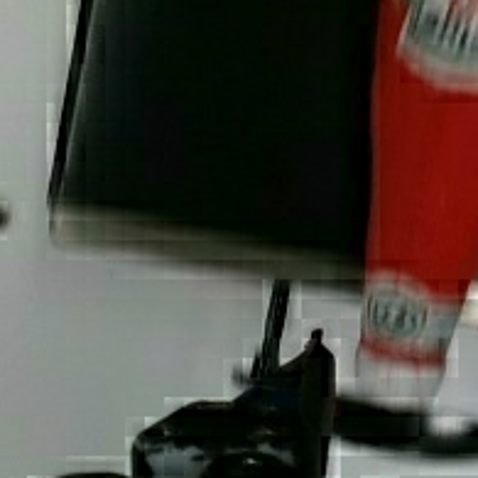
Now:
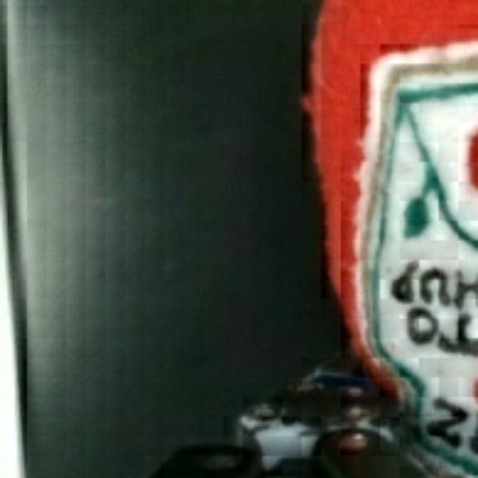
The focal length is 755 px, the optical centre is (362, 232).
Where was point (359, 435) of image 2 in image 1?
on the gripper
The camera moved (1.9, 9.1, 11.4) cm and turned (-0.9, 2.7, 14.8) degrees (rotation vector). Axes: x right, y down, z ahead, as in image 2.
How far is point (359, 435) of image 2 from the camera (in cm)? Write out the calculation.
In image 1: it moves with the camera, so can't triangulate
Estimated depth ~ 11.1 cm
